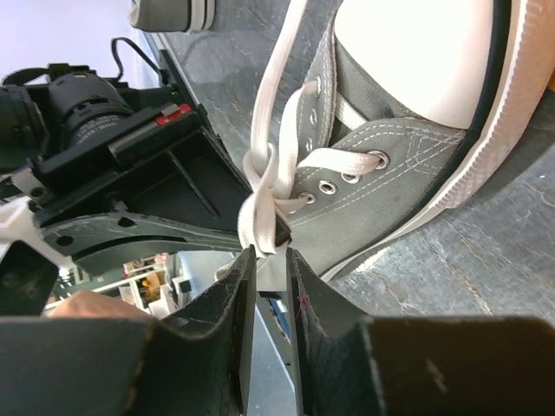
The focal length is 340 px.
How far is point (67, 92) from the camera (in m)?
0.232
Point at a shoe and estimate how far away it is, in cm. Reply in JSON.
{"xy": [151, 15], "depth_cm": 30.8}
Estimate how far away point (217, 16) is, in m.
0.328
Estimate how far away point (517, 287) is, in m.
0.140
